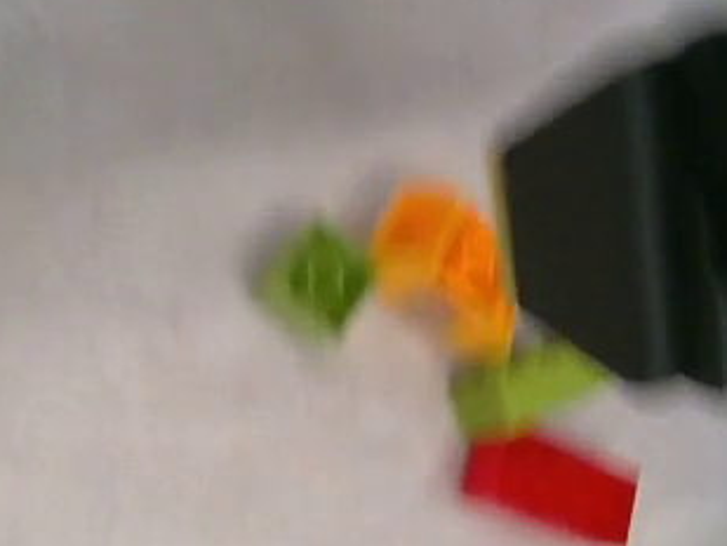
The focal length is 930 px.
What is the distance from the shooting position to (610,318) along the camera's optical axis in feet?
0.545

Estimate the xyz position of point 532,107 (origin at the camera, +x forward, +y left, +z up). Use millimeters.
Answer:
(407, -73, 71)

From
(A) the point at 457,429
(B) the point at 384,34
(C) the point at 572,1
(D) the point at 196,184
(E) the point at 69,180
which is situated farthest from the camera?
(C) the point at 572,1

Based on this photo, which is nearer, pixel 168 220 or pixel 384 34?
pixel 168 220

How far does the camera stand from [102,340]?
0.965ft

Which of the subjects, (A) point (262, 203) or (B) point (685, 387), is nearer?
(B) point (685, 387)

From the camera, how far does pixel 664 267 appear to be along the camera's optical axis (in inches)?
6.16

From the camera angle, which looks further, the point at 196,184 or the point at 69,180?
the point at 196,184

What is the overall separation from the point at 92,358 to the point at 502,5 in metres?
0.238

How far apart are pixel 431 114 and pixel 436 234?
78 millimetres

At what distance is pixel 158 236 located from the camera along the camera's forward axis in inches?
12.29

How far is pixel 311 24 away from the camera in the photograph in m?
0.362

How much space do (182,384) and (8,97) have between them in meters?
0.110

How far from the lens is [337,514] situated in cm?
31.9

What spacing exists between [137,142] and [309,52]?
81 mm

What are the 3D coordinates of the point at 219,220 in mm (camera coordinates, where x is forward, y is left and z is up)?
(324, 51, 18)

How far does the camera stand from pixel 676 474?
1.308 ft

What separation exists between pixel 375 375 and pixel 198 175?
96 millimetres

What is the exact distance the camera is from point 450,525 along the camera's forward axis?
0.340 m

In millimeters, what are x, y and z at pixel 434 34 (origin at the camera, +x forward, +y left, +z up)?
(391, -29, 98)

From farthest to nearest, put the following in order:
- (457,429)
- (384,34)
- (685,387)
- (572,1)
(572,1) > (384,34) > (457,429) > (685,387)

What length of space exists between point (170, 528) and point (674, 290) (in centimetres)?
19.2

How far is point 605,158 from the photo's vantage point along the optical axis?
16.0cm
